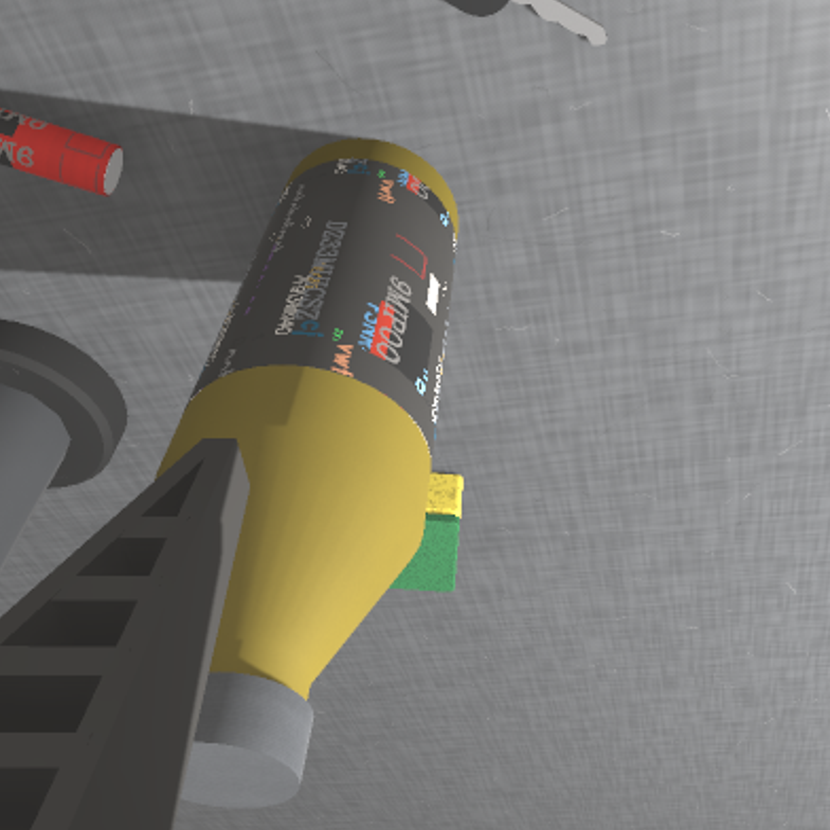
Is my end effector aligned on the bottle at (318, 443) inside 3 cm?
no

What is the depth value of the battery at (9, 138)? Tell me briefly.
Close to 26.5 cm.

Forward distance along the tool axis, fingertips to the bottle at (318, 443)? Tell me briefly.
5.3 cm along the approach axis.

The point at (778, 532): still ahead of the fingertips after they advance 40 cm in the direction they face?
no

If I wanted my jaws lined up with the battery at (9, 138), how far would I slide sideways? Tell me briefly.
Maybe 16.8 cm left.

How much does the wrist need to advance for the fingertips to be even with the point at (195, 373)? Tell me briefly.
19.6 cm more.

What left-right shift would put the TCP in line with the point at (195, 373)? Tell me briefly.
About 14.0 cm left, I think.

